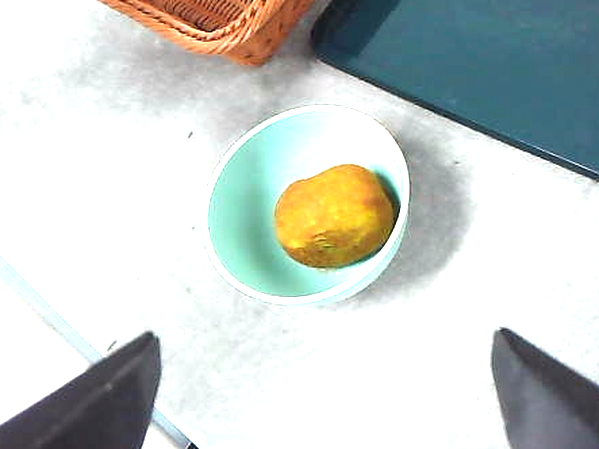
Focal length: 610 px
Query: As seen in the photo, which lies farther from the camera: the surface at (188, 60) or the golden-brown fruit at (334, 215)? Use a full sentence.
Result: Of the surface at (188, 60) and the golden-brown fruit at (334, 215), the camera is farther from the surface at (188, 60).
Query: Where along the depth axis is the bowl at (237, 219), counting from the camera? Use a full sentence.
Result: The camera is separated from the bowl at (237, 219) by 14.5 inches.
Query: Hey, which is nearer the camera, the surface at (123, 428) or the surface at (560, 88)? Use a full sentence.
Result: Of the surface at (123, 428) and the surface at (560, 88), the camera is closer to the surface at (123, 428).
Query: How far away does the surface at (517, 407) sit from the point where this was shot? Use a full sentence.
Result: Seen from the camera, the surface at (517, 407) lies at a depth of 4.2 inches.
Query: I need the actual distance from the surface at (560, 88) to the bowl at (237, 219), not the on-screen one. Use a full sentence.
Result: The distance from the surface at (560, 88) to the bowl at (237, 219) is 8.4 inches.
